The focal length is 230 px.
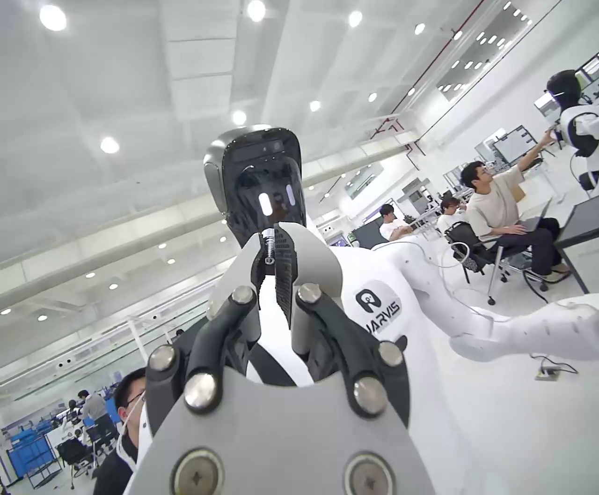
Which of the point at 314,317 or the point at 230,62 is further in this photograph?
the point at 230,62

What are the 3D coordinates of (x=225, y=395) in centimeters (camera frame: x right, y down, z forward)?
(-1.6, 4.0, 5.7)

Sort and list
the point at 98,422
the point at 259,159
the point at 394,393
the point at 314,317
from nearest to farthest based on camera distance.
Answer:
1. the point at 394,393
2. the point at 314,317
3. the point at 259,159
4. the point at 98,422

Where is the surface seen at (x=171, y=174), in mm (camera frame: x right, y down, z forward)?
(-2208, -1253, 4224)

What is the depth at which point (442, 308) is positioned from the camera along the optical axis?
482 millimetres

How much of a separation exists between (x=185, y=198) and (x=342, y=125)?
4179 millimetres

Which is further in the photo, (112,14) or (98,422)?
(98,422)

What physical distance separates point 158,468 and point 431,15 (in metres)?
6.304

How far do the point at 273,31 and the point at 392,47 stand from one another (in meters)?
2.660

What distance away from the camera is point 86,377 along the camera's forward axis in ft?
16.417

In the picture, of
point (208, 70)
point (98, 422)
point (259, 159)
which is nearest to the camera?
point (259, 159)

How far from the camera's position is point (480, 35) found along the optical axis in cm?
443.7

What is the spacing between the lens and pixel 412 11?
3.544m

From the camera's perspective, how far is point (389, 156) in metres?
6.722

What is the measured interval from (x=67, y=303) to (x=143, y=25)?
19.083 ft

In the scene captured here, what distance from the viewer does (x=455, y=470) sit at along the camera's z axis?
279 millimetres

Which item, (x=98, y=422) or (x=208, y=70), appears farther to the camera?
(x=98, y=422)

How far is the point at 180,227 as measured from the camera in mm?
4616

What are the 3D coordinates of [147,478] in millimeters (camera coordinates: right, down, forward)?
(-29, 49, 42)

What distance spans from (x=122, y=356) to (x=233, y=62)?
6680mm

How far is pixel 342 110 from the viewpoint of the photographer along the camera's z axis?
5.037m

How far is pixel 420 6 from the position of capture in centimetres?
350.5

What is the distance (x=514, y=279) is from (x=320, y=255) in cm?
310.0
